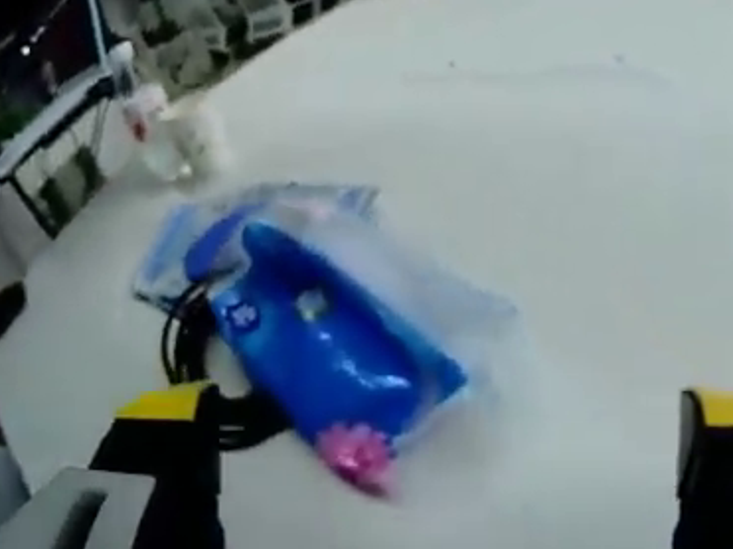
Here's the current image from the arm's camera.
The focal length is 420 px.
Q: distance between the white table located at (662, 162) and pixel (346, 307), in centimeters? Just about 24.0 cm.
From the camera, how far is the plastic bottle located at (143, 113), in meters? Approximately 0.404 m.
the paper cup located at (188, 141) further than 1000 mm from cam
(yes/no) No
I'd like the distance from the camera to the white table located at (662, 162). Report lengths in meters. About 0.236 m from the camera.
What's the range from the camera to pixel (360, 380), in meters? About 0.180 m from the camera.
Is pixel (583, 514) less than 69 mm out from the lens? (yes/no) No
